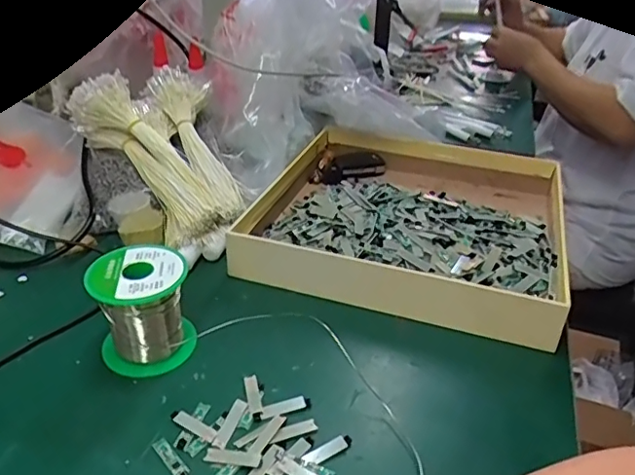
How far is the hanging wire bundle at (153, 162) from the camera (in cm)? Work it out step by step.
Endpoints: (82, 81), (203, 237)
True span ≈ 19.3 cm
Span in pixels = √((203 - 82)² + (237 - 81)²) = 197 px
Focal length ≈ 550 px
Distance = focal length · true span / span in pixels = 550 · 19.3 / 197 = 53.9 cm
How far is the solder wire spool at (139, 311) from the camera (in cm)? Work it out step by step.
Endpoints: (139, 244), (139, 378)
True span ≈ 9.9 cm
Span in pixels = 378 - 244 = 134 px
Distance = focal length · true span / span in pixels = 550 · 9.9 / 134 = 40.6 cm
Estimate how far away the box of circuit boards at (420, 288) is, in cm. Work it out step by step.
Endpoints: (234, 224), (571, 304)
True span ≈ 35.7 cm
Span in pixels = √((571 - 234)² + (304 - 224)²) = 346 px
Distance = focal length · true span / span in pixels = 550 · 35.7 / 346 = 56.7 cm
